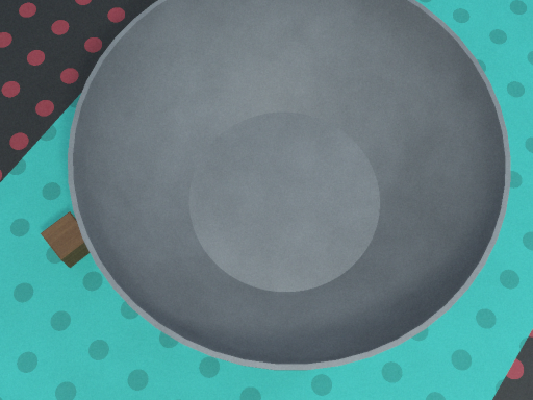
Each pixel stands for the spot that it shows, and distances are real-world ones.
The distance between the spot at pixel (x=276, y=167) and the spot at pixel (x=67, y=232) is 0.14m.
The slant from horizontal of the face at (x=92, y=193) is 72 degrees.
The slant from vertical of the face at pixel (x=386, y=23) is 19 degrees.
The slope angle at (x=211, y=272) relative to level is 40 degrees.
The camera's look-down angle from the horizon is 70 degrees.
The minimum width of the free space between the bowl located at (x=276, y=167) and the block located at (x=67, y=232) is 0.03m.
